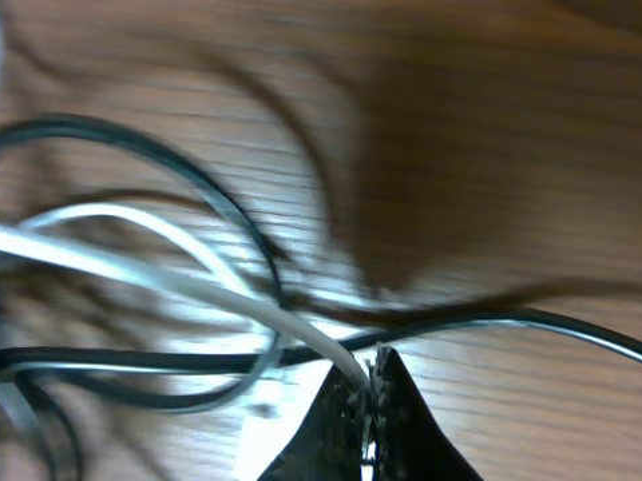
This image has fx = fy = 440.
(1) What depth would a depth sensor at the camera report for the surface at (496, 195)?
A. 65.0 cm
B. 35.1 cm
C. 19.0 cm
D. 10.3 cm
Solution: D
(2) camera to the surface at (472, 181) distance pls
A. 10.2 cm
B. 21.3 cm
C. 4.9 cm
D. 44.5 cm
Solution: A
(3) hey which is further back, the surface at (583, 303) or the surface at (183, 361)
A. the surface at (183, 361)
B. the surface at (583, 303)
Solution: A
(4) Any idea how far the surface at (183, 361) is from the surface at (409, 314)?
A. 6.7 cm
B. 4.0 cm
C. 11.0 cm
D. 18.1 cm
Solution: A
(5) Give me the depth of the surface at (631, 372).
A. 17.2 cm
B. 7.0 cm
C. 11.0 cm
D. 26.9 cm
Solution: C
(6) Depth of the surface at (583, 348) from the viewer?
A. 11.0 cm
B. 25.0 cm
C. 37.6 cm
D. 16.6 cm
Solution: A
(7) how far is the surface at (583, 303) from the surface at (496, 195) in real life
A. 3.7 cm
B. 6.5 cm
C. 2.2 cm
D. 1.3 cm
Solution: A
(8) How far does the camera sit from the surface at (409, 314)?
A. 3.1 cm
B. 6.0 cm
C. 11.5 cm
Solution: C
